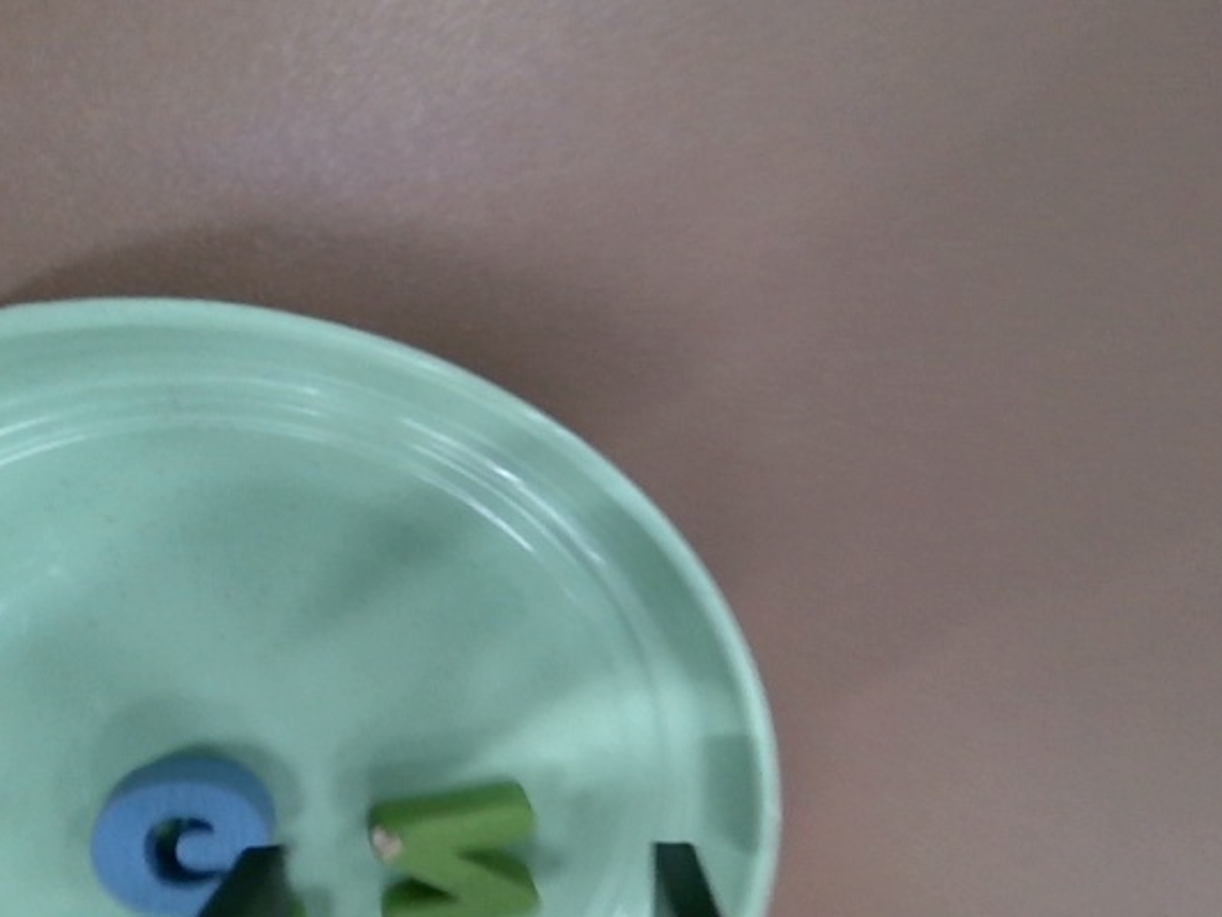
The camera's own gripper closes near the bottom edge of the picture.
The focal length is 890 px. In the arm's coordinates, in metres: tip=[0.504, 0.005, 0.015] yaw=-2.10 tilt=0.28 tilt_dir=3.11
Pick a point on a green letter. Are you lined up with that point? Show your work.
Green letter: at (453, 858)
Where the gripper would land: (464, 854)
Offset right in the picture ≈ -0.002 m
Offset up in the picture ≈ 0.000 m
Picture right, in the arm's axes = (cos(yaw), sin(yaw)) = (cos(-2.10), sin(-2.10)) = (-0.505, -0.863)
Picture up, in the arm's axes = (-sin(yaw), cos(yaw)) = (0.863, -0.505)
Move = offset right × picture right + offset up × picture up = -0.002 × (-0.505, -0.863) + 0.000 × (0.863, -0.505) = (0.001, 0.002) m
New position = tip + move = (0.504, 0.005) + (0.001, 0.002) = (0.505, 0.007) m
Distance to move = √(0.001² + 0.002²) = 0.002 m
Lined up (within 0.02 m)? 0.002 < 0.02, so yes
